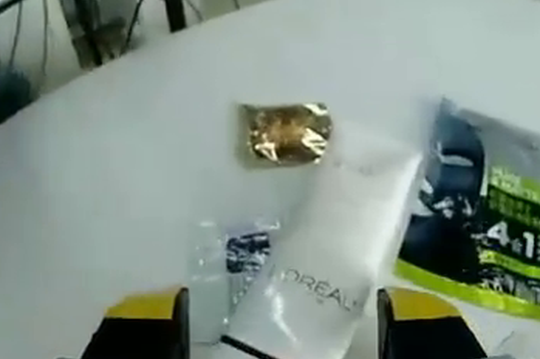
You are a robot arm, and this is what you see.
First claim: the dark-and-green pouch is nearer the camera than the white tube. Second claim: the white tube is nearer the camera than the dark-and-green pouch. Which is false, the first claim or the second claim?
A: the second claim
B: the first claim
B
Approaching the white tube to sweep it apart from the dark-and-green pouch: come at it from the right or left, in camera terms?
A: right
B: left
A
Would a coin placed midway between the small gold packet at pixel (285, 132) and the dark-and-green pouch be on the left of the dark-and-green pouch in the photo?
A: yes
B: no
A
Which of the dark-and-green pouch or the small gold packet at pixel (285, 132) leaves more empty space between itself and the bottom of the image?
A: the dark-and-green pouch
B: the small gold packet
B
